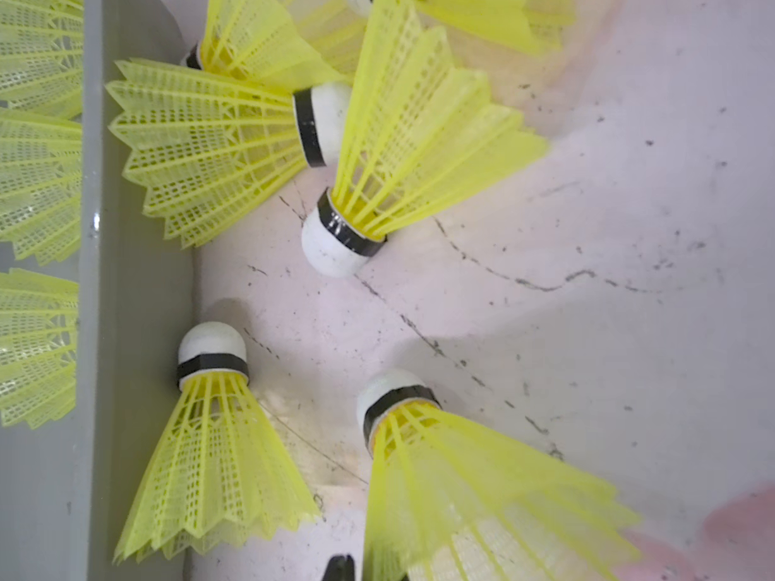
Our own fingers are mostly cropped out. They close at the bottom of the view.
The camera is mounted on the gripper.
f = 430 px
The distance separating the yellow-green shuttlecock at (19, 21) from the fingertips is 9 in.
